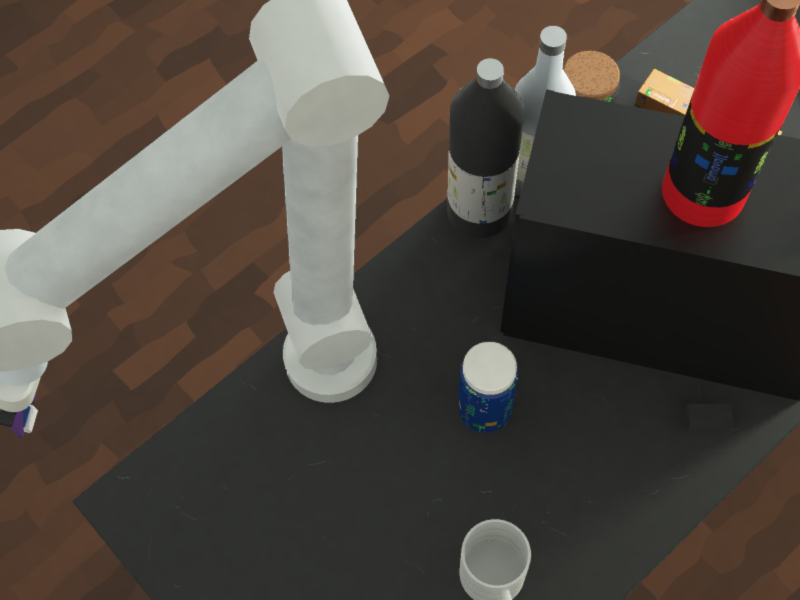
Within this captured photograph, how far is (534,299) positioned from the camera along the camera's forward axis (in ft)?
4.580

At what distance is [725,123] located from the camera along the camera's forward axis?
3.499ft

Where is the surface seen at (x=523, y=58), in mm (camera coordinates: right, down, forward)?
(265, -519, 2517)

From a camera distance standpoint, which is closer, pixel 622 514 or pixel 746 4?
pixel 622 514

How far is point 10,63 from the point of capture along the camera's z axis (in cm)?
254.3

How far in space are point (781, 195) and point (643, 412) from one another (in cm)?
34.7

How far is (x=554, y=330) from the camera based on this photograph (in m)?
1.458

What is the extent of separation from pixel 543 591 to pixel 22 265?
707 mm

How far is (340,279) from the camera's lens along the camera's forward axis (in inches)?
48.80

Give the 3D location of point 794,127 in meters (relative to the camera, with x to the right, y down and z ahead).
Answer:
(0.551, -0.241, 1.637)

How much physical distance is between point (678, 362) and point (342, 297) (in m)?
0.448

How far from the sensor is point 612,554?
138.2cm

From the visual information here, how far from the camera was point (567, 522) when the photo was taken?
1.400m

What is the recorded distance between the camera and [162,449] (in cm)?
145.2

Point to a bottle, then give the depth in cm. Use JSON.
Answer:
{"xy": [734, 113], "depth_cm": 104.9}

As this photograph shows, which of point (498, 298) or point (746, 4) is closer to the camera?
point (498, 298)

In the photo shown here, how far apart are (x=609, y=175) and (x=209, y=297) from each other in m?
1.195

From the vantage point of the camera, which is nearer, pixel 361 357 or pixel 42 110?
pixel 361 357
